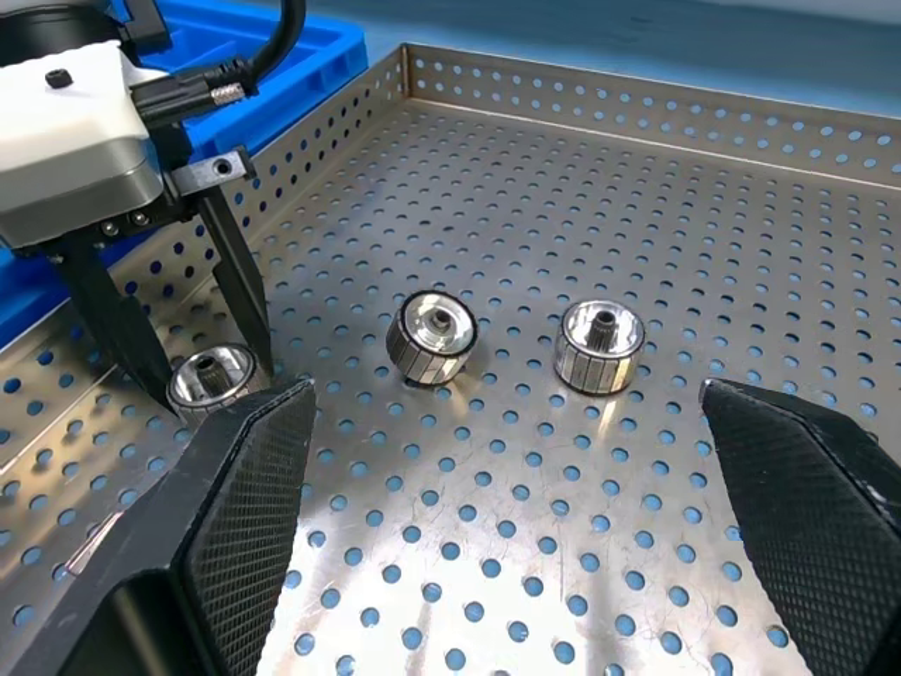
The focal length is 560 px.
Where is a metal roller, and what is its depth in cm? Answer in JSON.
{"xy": [599, 344], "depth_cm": 22.9}
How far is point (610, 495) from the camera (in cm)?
20.7
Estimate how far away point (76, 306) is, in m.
0.203
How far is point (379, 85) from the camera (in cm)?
39.3
